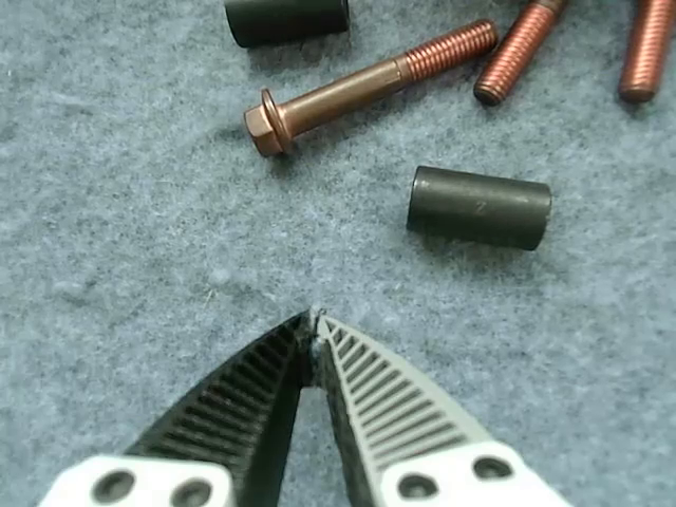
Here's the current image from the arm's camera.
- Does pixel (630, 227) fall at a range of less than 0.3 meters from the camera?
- Yes.
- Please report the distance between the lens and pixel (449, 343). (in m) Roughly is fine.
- 0.13 meters.
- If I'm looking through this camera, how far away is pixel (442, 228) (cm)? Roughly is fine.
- 13 centimeters.
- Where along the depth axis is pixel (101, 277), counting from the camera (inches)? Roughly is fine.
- 6 inches.
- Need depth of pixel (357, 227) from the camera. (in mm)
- 141 millimeters.
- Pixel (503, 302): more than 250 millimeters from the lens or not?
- No.
